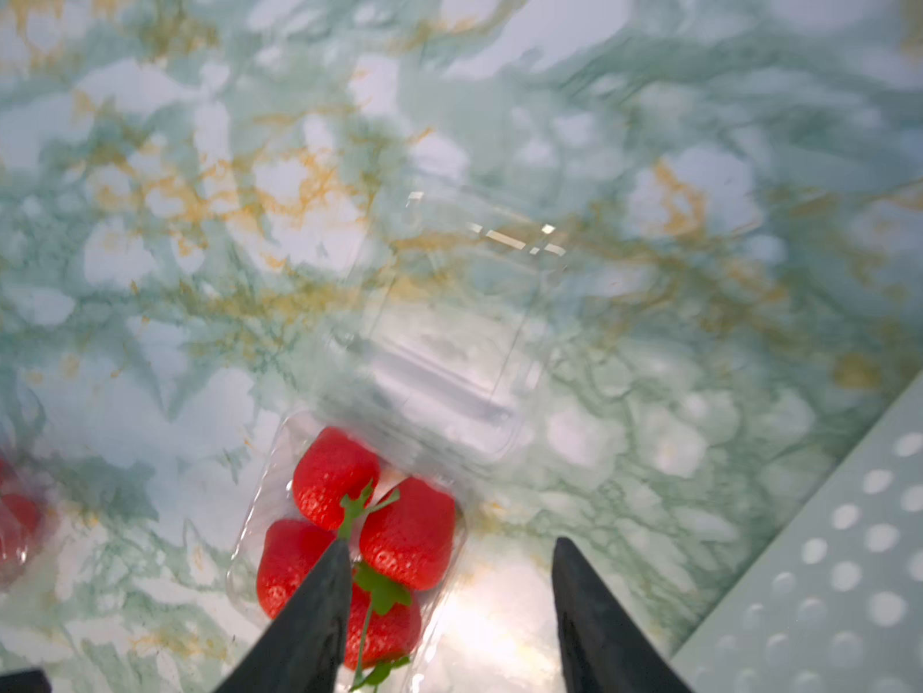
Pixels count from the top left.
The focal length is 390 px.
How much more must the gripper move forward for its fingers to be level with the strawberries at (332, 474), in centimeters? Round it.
About 7 centimeters, forward only.

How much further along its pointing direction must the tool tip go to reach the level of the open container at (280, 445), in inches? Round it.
4 inches or so.

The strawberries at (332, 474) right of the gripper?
No.

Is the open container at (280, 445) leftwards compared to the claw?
Yes.

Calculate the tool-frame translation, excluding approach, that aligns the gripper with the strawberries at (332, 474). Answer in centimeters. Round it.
You'd move 5 centimeters left and 4 centimeters down.

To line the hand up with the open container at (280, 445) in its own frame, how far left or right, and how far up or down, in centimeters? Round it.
Go 9 centimeters left and 5 centimeters down.

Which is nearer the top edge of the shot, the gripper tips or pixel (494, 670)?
The gripper tips are nearer the top of the shot than pixel (494, 670).

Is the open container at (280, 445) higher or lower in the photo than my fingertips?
The open container at (280, 445) is higher in the photo.

